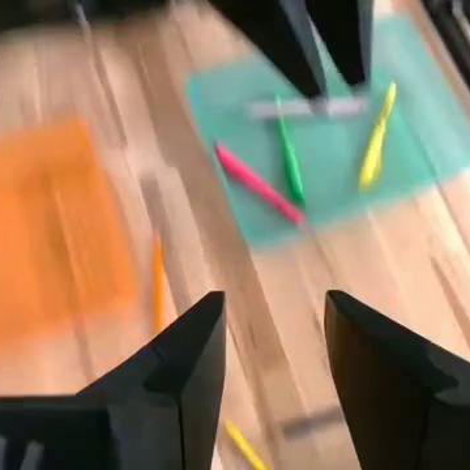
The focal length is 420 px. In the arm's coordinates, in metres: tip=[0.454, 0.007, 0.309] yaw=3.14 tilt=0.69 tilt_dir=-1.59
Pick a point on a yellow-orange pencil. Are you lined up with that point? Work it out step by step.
Yellow-orange pencil: at (158, 243)
Going straight down, the gripper lands at: (246, 362)
Error right in the picture ≈ -0.091 m
Error up in the picture ≈ 0.117 m
Picture right, in the arm's axes = (cos(yaw), sin(yaw)) = (cos(3.14), sin(3.14)) = (-1.000, 0.002)
Picture up, in the arm's axes = (-sin(yaw), cos(yaw)) = (-0.002, -1.000)
Move = error right × picture right + error up × picture up = -0.091 × (-1.000, 0.002) + 0.117 × (-0.002, -1.000) = (0.091, -0.117) m
Goal = tip + move = (0.454, 0.007) + (0.091, -0.117) = (0.545, -0.110) m
Distance to move = √(0.091² + (-0.117)²) = 0.148 m
Lined up (within 0.02 m)? 0.148 ≥ 0.02, so no
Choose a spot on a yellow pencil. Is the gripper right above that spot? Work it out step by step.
Yellow pencil: at (372, 161)
Going straight down, the gripper lands at: (246, 362)
Error right in the picture ≈ 0.141 m
Error up in the picture ≈ 0.215 m
Picture right, in the arm's axes = (cos(yaw), sin(yaw)) = (cos(3.14), sin(3.14)) = (-1.000, 0.002)
Picture up, in the arm's axes = (-sin(yaw), cos(yaw)) = (-0.002, -1.000)
Move = error right × picture right + error up × picture up = 0.141 × (-1.000, 0.002) + 0.215 × (-0.002, -1.000) = (-0.141, -0.215) m
Goal = tip + move = (0.454, 0.007) + (-0.141, -0.215) = (0.313, -0.208) m
Distance to move = √((-0.141)² + (-0.215)²) = 0.257 m
Lined up (within 0.02 m)? 0.257 ≥ 0.02, so no
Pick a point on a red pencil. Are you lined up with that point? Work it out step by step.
Red pencil: at (234, 165)
Going straight down, the gripper lands at: (246, 362)
Error right in the picture ≈ -0.014 m
Error up in the picture ≈ 0.206 m
Picture right, in the arm's axes = (cos(yaw), sin(yaw)) = (cos(3.14), sin(3.14)) = (-1.000, 0.002)
Picture up, in the arm's axes = (-sin(yaw), cos(yaw)) = (-0.002, -1.000)
Move = error right × picture right + error up × picture up = -0.014 × (-1.000, 0.002) + 0.206 × (-0.002, -1.000) = (0.014, -0.206) m
Goal = tip + move = (0.454, 0.007) + (0.014, -0.206) = (0.468, -0.199) m
Distance to move = √(0.014² + (-0.206)²) = 0.206 m
Lined up (within 0.02 m)? 0.206 ≥ 0.02, so no
